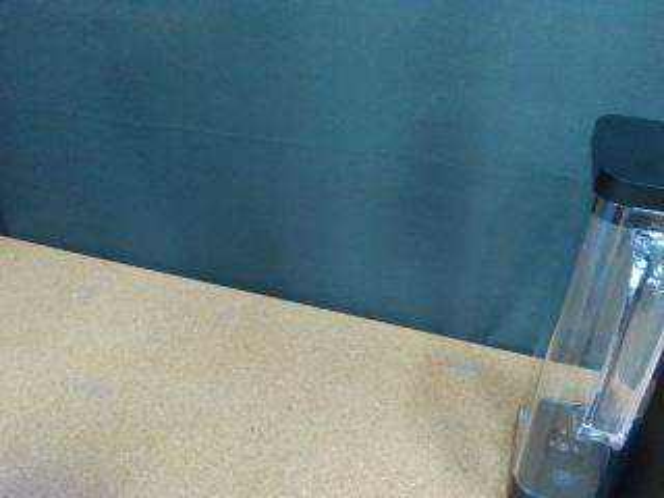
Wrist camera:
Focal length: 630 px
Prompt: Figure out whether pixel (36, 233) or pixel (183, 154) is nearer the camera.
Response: Pixel (183, 154)

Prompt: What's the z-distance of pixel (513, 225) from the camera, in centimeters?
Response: 64.7 cm

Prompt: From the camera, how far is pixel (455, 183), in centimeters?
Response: 64.3 cm

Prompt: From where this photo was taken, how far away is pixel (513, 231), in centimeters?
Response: 65.0 cm

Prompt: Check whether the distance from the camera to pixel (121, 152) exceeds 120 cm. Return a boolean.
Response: False

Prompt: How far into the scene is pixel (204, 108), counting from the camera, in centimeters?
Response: 67.3 cm

